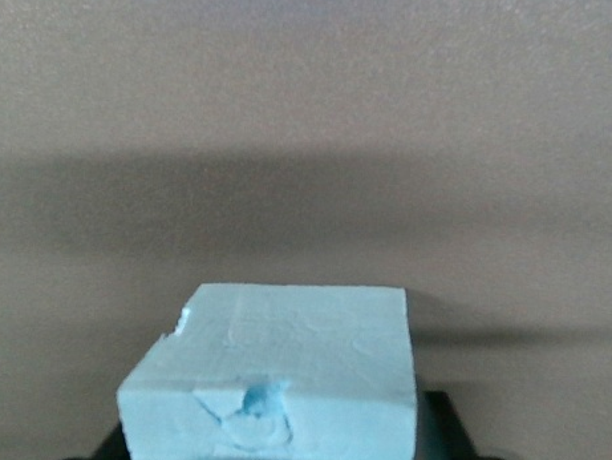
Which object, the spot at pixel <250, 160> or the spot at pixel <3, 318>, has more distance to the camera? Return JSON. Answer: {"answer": "spot at pixel <3, 318>"}
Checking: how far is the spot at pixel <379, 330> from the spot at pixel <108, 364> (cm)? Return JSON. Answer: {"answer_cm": 10}
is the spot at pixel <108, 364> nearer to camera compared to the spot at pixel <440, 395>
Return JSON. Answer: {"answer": false}
